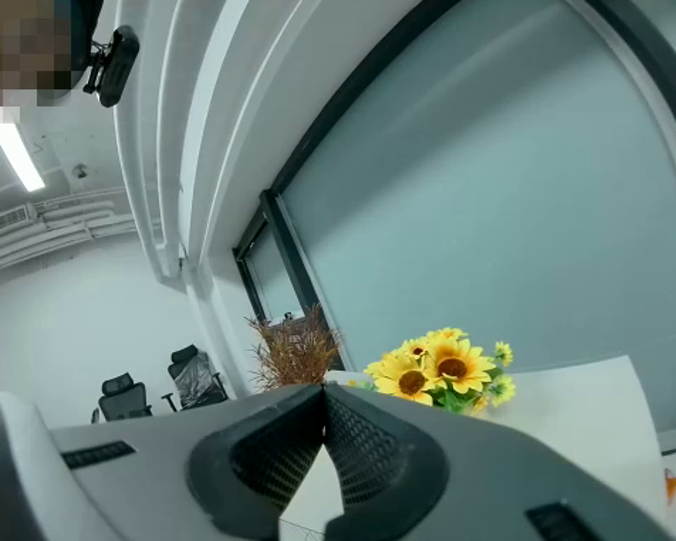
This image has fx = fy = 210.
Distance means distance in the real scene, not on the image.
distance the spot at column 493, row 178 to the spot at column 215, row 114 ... 3.9 ft
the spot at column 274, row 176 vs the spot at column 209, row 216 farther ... the spot at column 209, row 216
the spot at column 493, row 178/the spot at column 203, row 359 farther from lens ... the spot at column 203, row 359
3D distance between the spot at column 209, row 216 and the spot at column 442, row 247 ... 5.7 ft
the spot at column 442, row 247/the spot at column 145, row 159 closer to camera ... the spot at column 442, row 247
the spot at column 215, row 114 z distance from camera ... 2.7 ft
